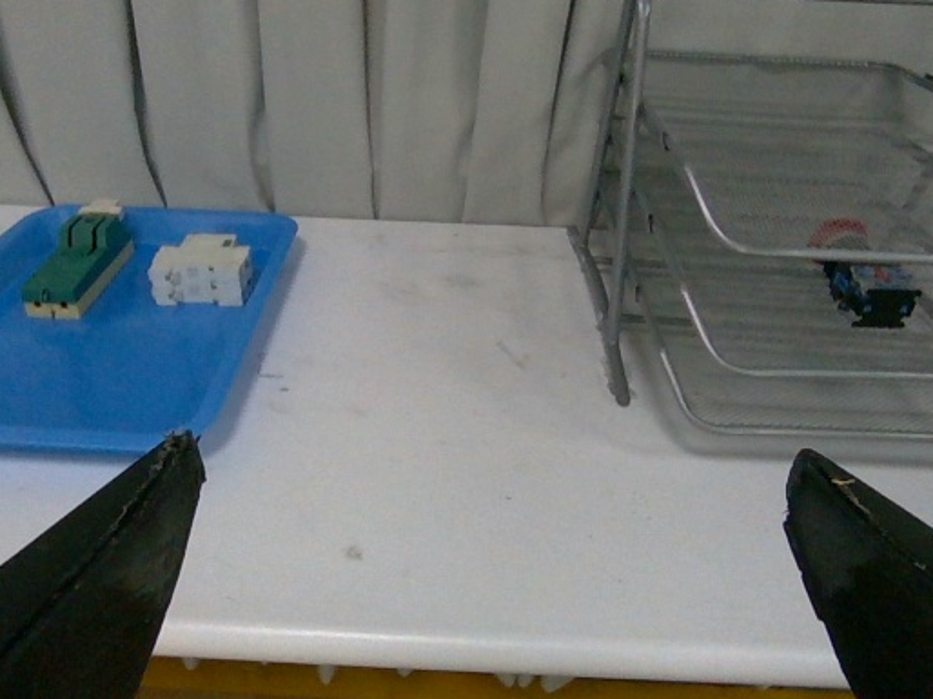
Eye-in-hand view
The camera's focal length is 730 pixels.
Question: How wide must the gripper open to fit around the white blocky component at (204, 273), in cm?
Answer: 8

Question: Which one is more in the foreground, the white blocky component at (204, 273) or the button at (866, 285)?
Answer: button

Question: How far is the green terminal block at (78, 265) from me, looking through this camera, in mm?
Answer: 597

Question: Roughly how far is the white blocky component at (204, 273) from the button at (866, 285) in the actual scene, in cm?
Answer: 49

